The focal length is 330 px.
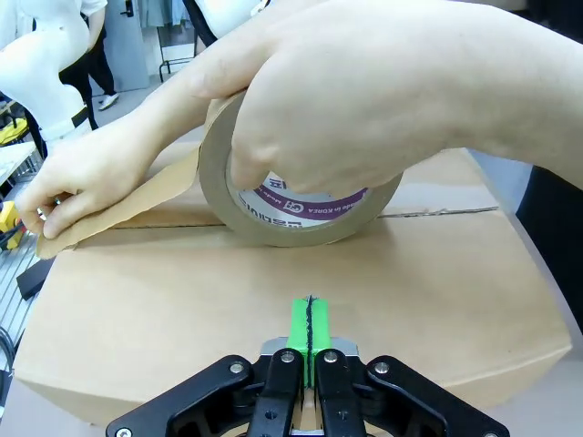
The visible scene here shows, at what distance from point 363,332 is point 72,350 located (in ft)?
0.497

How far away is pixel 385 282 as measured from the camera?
0.555 feet

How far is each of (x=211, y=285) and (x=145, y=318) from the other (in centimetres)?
4.0

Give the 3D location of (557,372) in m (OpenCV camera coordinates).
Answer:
(0.254, 0.141, 0.218)

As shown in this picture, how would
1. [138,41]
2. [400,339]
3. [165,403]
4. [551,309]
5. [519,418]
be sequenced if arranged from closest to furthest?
[165,403] → [400,339] → [551,309] → [519,418] → [138,41]

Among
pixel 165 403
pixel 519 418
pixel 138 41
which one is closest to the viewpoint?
pixel 165 403

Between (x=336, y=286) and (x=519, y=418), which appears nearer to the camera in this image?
(x=336, y=286)

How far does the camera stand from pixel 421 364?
134mm

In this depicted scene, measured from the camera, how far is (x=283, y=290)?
167 mm

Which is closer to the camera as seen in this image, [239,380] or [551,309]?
[239,380]

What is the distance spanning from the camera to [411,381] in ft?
0.287

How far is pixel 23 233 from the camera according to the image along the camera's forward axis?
566 mm

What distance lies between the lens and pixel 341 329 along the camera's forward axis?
150 millimetres

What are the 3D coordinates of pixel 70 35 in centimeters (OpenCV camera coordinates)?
(-43.1, -37.0, 45.5)

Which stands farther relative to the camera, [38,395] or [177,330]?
[38,395]

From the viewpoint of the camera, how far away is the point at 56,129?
51.2 centimetres

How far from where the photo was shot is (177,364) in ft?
0.444

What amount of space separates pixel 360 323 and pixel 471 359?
0.068m

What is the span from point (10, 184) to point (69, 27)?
1.797ft

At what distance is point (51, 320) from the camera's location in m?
0.148

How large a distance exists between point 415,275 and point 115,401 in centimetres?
17.3

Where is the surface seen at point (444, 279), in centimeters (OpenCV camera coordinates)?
(8.5, 3.0, 16.9)

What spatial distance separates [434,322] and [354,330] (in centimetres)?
4.1
